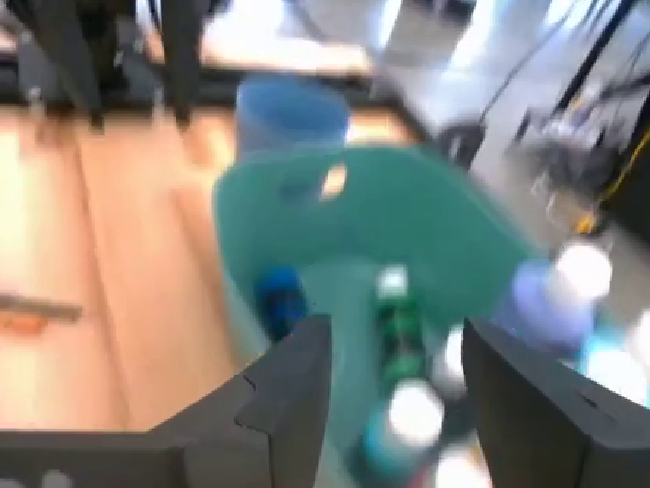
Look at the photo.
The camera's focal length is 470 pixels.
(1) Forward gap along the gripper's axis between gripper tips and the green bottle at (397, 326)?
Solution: approximately 21.7 cm
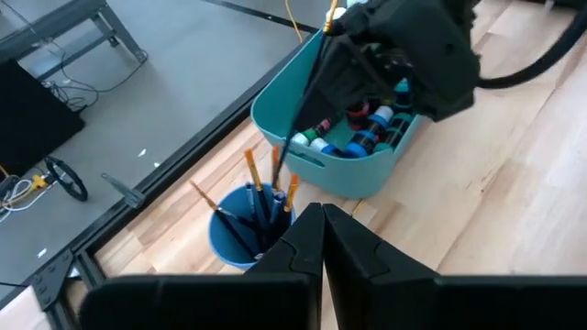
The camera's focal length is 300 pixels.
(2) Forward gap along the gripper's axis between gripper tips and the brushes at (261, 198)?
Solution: approximately 17.9 cm
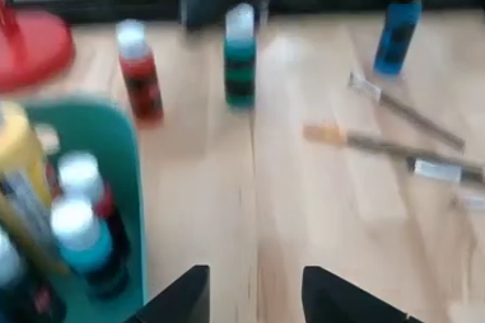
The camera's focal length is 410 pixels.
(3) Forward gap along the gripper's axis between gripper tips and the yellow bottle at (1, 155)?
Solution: approximately 13.1 cm
